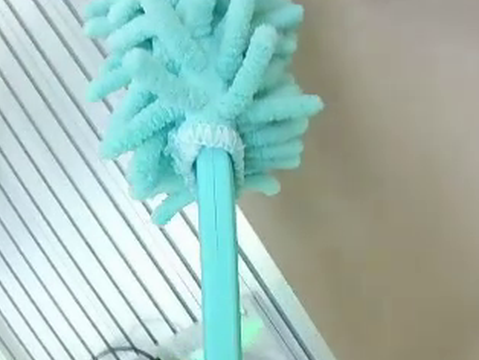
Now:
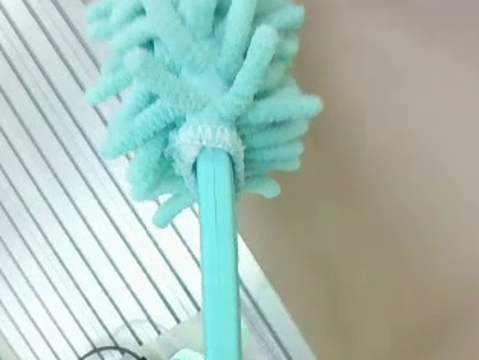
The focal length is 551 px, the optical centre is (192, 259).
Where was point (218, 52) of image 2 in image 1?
[218, 51]
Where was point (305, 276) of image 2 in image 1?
[322, 277]
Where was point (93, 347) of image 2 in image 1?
[108, 346]
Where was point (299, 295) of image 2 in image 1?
[316, 295]
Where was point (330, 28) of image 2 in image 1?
[345, 18]
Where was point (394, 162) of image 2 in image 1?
[413, 158]
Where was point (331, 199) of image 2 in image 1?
[348, 196]
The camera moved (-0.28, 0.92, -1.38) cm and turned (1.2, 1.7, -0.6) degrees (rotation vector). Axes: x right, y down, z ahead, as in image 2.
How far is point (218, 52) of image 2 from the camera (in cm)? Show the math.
In image 1: (218, 51)
Lens distortion: too large to triangulate
Depth by eye ≈ 14.1 cm
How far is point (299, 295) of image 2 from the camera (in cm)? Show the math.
In image 1: (316, 295)
Lens distortion: small
With the camera's turn undone = (316, 295) rotated by (-1.2, -1.7, 0.6) degrees = (299, 308)
Parallax in y = 308 - 295 = 13 px
Pixels from centre = 308 - 259 = 49 px
Depth = (focal length * move down - pixels from centre * move ahead) / parallax = (551 * 0.92 - 49 * (-1.38)) / 13 = (506.92 - (-67.62)) / 13 = 574.54 / 13 = 44.2 cm
